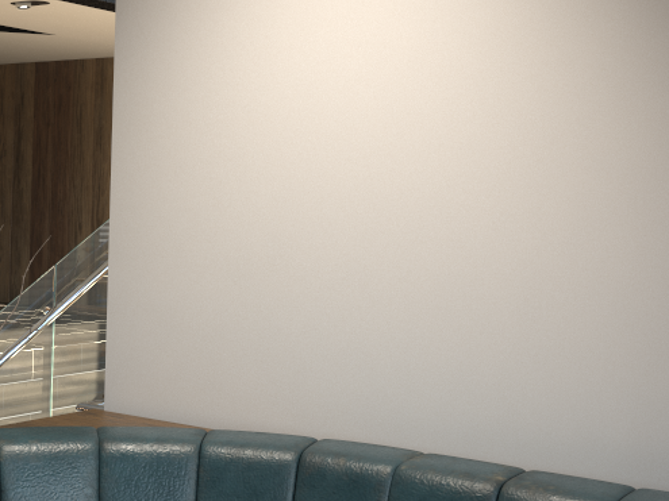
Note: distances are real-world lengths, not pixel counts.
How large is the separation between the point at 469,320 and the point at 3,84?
11952 mm

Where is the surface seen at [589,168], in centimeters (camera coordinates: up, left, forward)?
(13, -40, 195)

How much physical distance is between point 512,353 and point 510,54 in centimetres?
49

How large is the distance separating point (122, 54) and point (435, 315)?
87cm

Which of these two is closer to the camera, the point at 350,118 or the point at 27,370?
the point at 350,118

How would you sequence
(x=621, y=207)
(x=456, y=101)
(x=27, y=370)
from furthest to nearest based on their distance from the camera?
(x=27, y=370)
(x=456, y=101)
(x=621, y=207)

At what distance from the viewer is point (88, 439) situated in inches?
79.4

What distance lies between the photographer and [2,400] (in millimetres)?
5819

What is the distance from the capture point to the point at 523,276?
2005 millimetres

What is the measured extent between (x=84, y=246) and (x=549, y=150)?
15.1ft

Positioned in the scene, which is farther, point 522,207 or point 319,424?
point 319,424

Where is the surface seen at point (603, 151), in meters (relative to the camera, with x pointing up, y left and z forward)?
(0.16, -0.42, 1.93)

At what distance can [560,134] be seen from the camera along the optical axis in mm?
1970

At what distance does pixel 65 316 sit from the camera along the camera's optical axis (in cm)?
617

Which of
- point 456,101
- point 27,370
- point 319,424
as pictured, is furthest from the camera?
point 27,370

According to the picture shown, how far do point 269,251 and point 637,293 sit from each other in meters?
0.69

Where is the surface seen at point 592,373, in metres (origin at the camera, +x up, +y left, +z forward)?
(-0.19, -0.40, 1.95)

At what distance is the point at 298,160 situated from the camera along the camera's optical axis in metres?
2.23

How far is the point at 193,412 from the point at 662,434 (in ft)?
2.96

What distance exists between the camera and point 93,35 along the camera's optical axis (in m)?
10.7

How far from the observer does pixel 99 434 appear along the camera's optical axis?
206 cm

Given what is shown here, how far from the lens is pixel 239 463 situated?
2008 mm

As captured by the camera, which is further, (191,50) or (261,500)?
(191,50)
